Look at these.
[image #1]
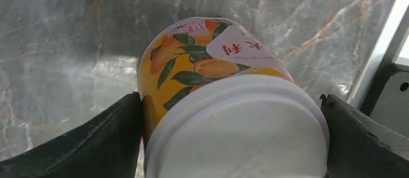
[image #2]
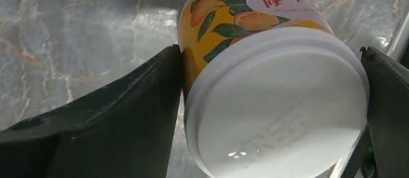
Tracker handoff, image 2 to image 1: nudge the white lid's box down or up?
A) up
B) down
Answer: B
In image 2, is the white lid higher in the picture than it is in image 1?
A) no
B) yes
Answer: B
